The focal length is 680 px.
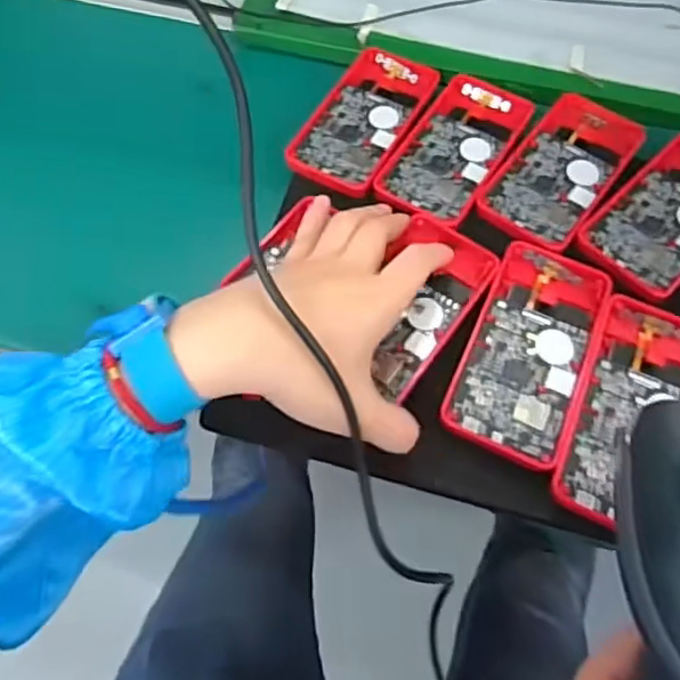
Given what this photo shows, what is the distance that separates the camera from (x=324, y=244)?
36.7cm

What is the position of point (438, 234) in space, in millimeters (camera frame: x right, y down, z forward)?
(60, -67, 412)

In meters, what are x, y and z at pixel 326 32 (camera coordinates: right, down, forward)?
(-0.010, -0.242, 0.498)

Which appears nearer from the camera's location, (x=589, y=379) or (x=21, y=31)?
(x=589, y=379)

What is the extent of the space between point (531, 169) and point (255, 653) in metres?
0.412

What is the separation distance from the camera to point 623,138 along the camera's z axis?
43.9cm

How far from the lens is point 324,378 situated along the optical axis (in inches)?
12.02

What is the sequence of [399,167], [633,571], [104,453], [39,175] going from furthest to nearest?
[39,175] > [399,167] > [104,453] > [633,571]

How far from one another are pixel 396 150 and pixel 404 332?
0.131 metres

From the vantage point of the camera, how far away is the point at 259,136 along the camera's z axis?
535 mm

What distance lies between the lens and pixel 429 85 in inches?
18.32

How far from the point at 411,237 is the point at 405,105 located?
11.2cm

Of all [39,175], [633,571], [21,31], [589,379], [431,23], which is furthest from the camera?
[39,175]

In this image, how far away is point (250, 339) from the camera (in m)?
0.294

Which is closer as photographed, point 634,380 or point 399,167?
point 634,380

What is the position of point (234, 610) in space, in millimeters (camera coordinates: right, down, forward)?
(-84, 207, 590)

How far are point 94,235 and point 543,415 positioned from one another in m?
0.718

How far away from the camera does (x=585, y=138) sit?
1.446 feet

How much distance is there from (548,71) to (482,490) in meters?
0.300

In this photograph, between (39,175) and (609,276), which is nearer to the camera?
(609,276)

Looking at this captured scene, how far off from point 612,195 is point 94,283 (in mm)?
709

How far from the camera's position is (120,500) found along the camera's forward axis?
0.292 meters

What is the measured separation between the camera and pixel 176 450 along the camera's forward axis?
0.324 metres
